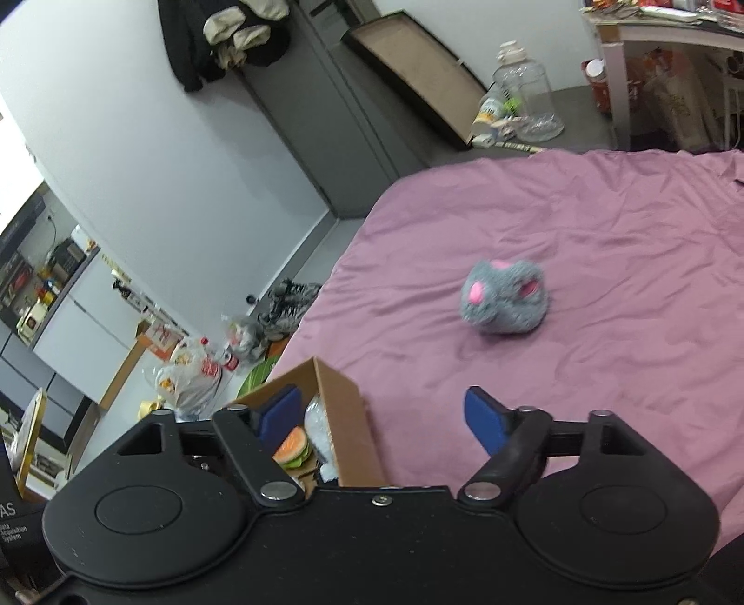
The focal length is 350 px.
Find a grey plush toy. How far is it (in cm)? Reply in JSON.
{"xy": [505, 297], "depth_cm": 31.9}
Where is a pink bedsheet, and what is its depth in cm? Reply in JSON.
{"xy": [636, 240], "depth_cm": 33.1}
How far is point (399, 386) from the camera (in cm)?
38.8
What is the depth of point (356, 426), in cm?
32.7
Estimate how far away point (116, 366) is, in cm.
187.5
